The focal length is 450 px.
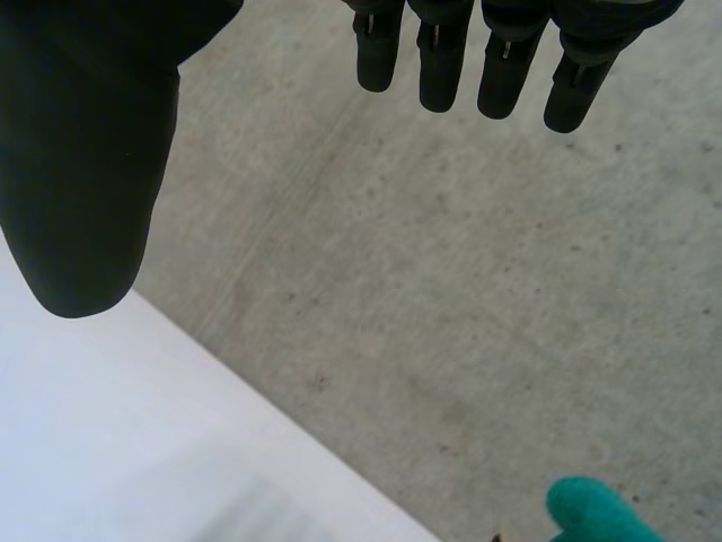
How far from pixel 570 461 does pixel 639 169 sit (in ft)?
1.35

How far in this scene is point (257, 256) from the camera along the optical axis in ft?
2.33

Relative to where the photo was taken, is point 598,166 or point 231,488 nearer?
point 231,488

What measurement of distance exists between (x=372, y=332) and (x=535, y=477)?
29.8 centimetres

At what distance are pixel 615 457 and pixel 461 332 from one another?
257mm

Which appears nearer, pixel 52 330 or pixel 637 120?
pixel 52 330

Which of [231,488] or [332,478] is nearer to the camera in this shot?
[231,488]

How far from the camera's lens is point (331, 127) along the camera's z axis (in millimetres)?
701

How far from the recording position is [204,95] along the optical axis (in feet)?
2.46

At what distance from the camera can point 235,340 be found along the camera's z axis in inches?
27.81

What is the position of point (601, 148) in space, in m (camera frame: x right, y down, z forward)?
(0.344, -0.167, 0.621)

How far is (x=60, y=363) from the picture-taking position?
45.1 centimetres

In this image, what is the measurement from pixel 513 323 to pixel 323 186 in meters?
0.35

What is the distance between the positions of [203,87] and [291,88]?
158mm

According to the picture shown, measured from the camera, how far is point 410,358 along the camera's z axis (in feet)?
2.13

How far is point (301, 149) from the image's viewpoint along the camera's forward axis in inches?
27.89

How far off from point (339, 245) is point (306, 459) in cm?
30.6

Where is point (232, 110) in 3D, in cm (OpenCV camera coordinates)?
(-20.6, -26.1, 73.7)

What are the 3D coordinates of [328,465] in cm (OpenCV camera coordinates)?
(-3.9, 27.6, 61.7)

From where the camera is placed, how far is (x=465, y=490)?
62.2 cm

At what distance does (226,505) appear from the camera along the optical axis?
1.361ft
